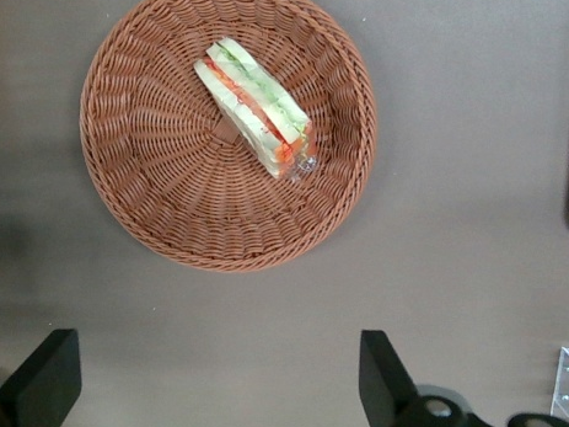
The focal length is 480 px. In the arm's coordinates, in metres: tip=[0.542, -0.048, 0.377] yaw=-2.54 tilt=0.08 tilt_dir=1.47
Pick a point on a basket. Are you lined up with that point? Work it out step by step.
Basket: pixel (175, 172)
Spot straight below the gripper: (263, 156)
Gap right in the image ≈ -0.096 m
Gap up in the image ≈ -0.016 m
Image right, in the arm's axes = (cos(yaw), sin(yaw)) = (cos(-2.54), sin(-2.54)) = (-0.824, -0.566)
Image up, in the arm's axes = (-sin(yaw), cos(yaw)) = (0.566, -0.824)
Move = gap right × image right + gap up × image up = -0.096 × (-0.824, -0.566) + (-0.016) × (0.566, -0.824) = (0.070, 0.068) m
Goal = tip + move = (0.542, -0.048) + (0.070, 0.068) = (0.612, 0.020) m
Distance to move = √(0.070² + 0.068²) = 0.098 m
Lined up (within 0.02 m)? 0.098 ≥ 0.02, so no
